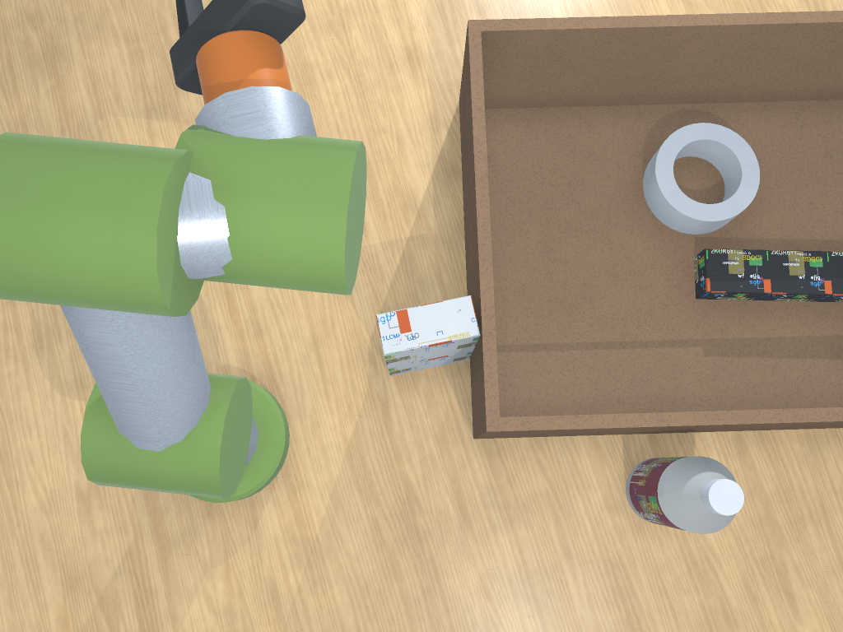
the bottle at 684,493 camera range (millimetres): 681
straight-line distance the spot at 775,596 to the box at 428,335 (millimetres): 475
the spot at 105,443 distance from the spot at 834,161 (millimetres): 841
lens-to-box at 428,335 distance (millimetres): 696
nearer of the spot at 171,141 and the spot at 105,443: spot at 105,443
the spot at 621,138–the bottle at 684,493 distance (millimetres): 431
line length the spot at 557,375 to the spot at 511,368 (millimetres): 52
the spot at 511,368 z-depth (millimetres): 853
